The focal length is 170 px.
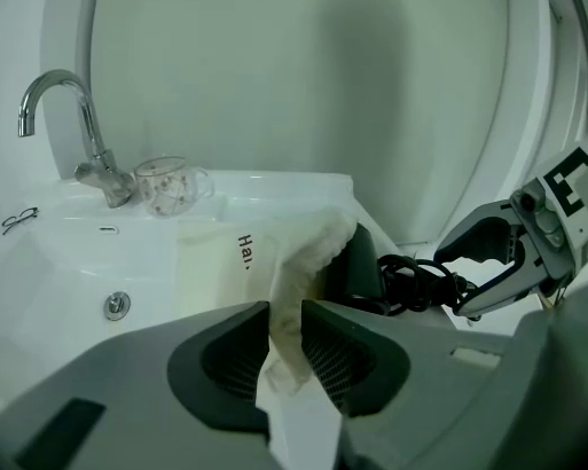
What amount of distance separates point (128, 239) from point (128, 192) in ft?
0.296

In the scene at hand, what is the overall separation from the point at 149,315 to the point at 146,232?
0.146m

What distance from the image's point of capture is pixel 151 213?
244 millimetres

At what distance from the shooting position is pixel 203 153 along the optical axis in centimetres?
40.7

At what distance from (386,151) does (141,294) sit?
2.331ft

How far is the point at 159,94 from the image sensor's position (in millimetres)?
280

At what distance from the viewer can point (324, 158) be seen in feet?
1.526

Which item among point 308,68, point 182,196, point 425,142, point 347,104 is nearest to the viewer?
point 182,196

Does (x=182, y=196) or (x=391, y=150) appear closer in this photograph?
(x=182, y=196)

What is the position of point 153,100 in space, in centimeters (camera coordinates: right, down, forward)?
(-36.4, -33.4, 28.5)

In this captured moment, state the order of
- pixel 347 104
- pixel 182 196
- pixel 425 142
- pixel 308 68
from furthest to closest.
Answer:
pixel 425 142
pixel 347 104
pixel 308 68
pixel 182 196

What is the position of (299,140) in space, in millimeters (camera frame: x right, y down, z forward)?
(16, -254, 421)

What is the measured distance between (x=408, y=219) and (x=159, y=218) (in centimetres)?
86.3

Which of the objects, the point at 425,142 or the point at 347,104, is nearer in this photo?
the point at 347,104

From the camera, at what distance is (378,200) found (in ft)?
1.942

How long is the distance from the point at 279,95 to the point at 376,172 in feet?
1.248

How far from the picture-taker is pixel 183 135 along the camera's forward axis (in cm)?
36.5

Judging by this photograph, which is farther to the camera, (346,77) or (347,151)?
(347,151)

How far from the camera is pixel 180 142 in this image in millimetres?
375

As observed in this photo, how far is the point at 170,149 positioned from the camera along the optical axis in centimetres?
38.1

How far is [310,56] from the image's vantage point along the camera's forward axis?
0.280m

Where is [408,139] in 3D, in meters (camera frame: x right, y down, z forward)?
(0.372, -0.297, 0.445)

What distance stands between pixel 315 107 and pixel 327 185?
0.691ft
